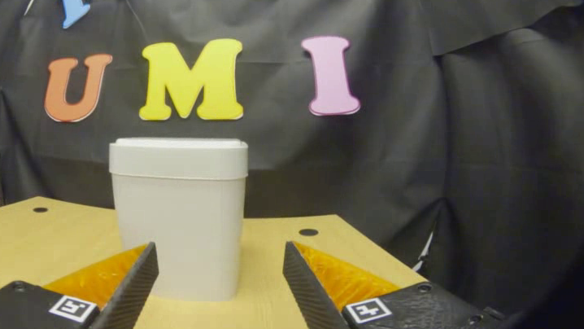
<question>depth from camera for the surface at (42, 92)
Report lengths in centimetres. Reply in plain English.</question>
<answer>Around 64.4 centimeters.</answer>
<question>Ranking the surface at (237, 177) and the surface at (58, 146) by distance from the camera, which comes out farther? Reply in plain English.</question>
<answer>That would be the surface at (58, 146).</answer>
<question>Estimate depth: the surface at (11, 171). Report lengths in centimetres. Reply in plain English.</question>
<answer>I'd say 62.5 centimeters.</answer>
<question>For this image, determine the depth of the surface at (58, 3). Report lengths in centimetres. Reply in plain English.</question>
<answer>About 59.7 centimeters.</answer>
